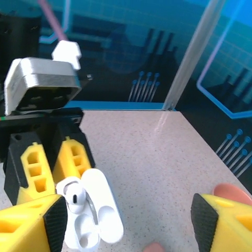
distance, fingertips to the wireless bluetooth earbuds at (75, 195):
7.6 cm.
